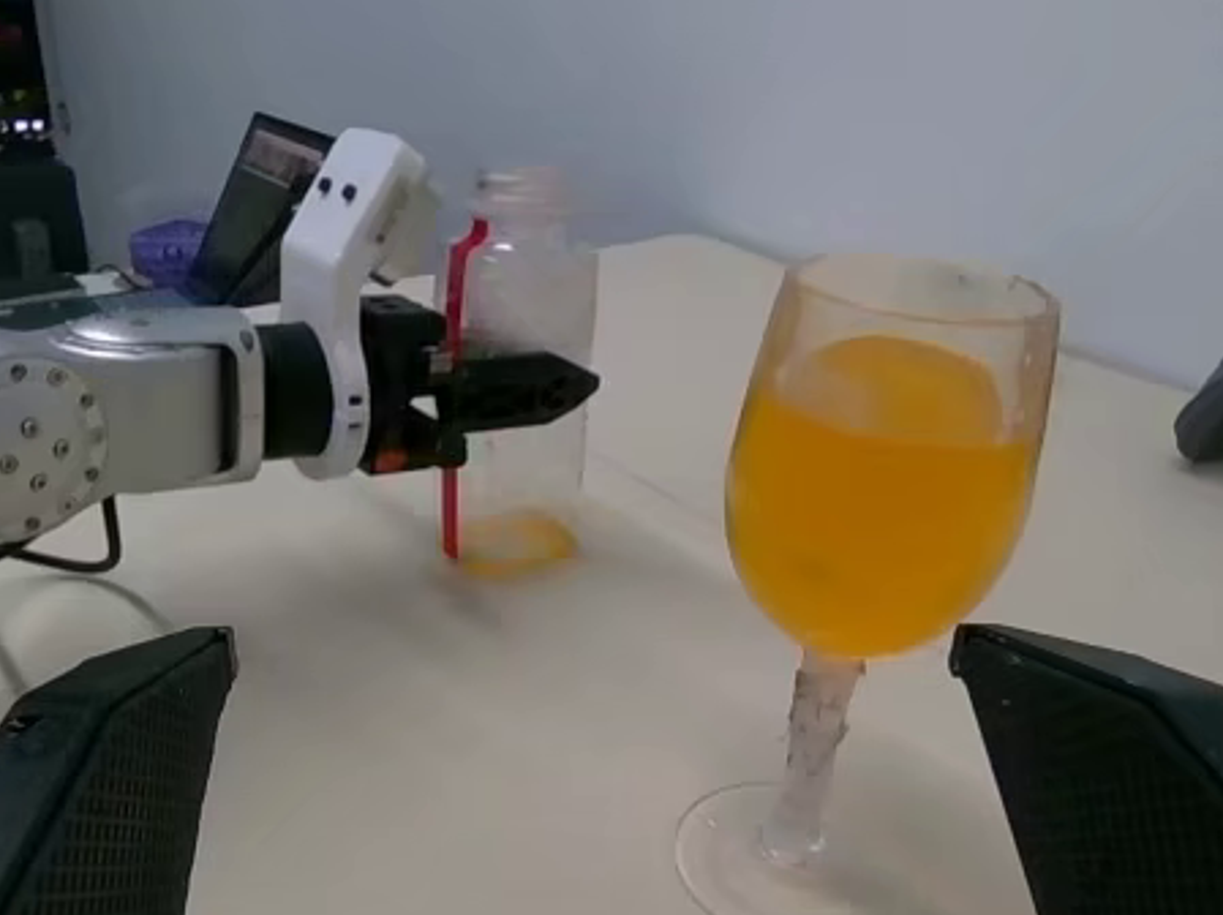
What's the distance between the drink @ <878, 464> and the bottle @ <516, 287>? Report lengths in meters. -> Somewhere around 0.193 m.
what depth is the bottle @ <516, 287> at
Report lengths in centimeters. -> Looks like 38.0 cm.
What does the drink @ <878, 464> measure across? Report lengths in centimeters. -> Probably around 6.2 cm.
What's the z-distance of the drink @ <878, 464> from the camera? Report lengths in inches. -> Its depth is about 8.6 in.
